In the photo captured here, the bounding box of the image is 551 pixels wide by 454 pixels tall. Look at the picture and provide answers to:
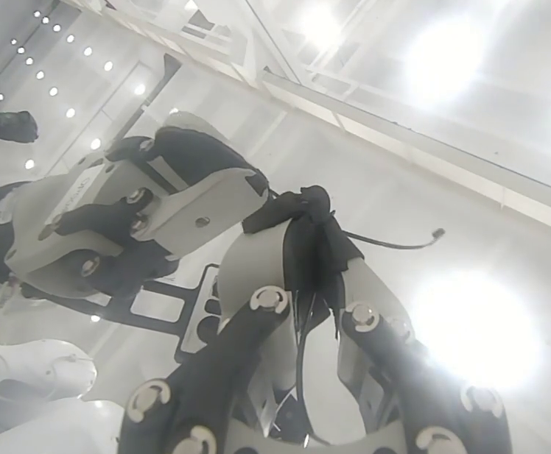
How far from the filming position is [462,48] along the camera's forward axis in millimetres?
4223

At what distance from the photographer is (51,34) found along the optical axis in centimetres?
728.3

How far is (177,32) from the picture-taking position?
6.997m

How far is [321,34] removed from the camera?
5837 mm

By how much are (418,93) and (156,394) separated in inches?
210.10

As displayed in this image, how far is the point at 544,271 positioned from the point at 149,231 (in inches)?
201.58

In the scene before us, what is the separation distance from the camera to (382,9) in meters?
5.050

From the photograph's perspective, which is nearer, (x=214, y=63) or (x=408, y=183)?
(x=408, y=183)

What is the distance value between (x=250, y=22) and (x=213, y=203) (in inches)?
274.79

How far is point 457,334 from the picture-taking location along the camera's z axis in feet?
13.807

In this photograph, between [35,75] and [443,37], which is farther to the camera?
[35,75]

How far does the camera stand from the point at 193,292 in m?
0.238

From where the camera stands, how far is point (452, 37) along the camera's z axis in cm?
431.8

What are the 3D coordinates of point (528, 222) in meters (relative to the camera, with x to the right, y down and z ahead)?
(3.394, -0.057, 3.924)

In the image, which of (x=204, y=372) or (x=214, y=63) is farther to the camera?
(x=214, y=63)

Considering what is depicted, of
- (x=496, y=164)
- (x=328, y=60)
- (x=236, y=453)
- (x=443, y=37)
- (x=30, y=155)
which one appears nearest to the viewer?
(x=236, y=453)

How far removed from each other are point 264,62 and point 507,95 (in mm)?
4372

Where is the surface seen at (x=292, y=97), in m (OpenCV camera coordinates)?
(0.372, -2.318, 5.929)

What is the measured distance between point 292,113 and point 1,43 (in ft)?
18.419

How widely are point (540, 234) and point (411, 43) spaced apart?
3.283m

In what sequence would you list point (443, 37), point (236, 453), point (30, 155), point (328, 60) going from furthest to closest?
point (30, 155) > point (328, 60) > point (443, 37) > point (236, 453)

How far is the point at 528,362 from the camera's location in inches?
147.18

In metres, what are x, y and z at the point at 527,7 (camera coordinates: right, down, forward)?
(3.245, -2.810, 3.803)
